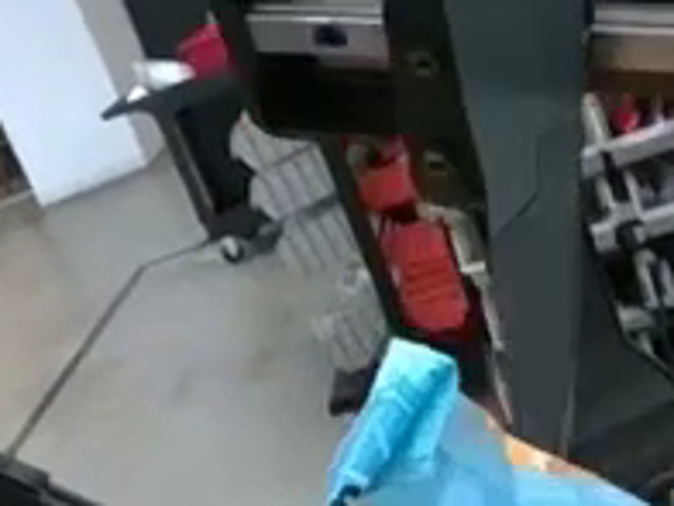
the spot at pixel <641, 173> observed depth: 2.2 m
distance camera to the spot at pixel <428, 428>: 0.1 m
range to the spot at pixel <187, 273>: 5.0 m
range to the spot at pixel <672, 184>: 2.2 m
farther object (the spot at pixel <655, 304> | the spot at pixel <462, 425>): the spot at pixel <655, 304>
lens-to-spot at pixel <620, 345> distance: 0.6 m
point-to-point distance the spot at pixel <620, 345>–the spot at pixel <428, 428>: 0.5 m
